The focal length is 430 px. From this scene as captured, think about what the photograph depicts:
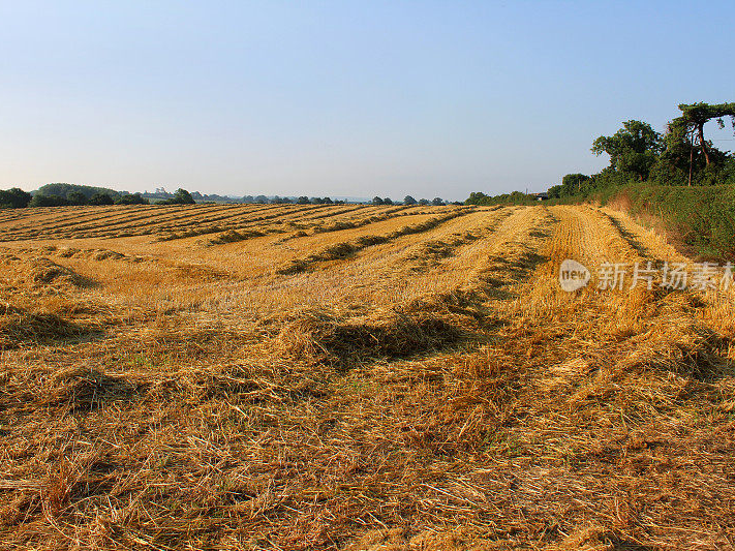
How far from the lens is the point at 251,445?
3.43 meters

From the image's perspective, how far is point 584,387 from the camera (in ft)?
14.6

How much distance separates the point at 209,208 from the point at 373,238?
111 feet

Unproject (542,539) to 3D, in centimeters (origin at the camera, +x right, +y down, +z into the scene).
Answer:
(104, 157, 251)

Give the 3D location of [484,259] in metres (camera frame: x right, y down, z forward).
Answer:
(3.36, -0.44, 12.15)

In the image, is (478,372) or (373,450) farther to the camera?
(478,372)

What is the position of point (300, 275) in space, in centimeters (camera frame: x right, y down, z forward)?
(-176, 0, 1121)

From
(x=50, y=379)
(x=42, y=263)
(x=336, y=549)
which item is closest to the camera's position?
(x=336, y=549)

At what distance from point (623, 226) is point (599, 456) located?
2308 centimetres

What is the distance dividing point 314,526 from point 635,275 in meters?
8.84

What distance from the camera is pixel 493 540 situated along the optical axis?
8.27ft

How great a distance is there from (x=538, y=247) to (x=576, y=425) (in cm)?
1259

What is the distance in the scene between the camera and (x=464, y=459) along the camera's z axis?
3256 millimetres

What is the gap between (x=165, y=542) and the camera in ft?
8.24

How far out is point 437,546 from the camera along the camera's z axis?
243 cm

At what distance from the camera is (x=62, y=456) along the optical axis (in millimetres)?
3217

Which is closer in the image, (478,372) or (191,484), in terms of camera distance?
(191,484)

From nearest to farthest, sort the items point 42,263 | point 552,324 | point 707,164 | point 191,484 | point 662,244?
1. point 191,484
2. point 552,324
3. point 42,263
4. point 662,244
5. point 707,164

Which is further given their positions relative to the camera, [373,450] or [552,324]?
[552,324]

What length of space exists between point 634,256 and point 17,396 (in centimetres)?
1362

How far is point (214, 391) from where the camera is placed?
4228 millimetres

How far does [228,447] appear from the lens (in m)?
3.37

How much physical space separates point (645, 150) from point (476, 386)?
69509 millimetres
